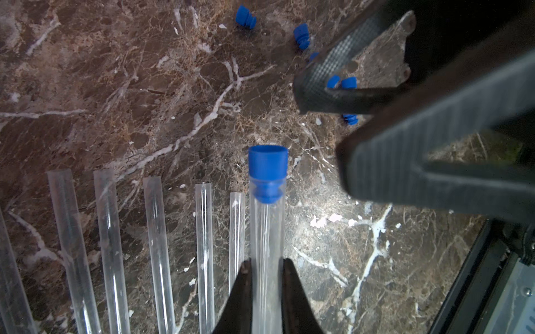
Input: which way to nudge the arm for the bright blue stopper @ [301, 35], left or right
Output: right
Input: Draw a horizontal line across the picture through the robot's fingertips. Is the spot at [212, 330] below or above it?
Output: below
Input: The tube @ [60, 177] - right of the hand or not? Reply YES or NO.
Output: NO
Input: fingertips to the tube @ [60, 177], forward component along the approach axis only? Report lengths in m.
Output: 0.087 m
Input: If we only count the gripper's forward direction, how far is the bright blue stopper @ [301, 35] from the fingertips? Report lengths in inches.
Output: 7.3 in
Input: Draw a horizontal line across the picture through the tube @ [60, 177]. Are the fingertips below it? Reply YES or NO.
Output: YES
